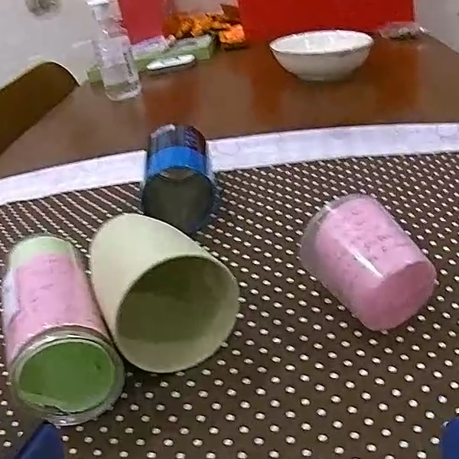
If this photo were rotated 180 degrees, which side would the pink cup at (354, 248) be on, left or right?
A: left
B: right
A
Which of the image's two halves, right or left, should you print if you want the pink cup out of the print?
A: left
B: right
A
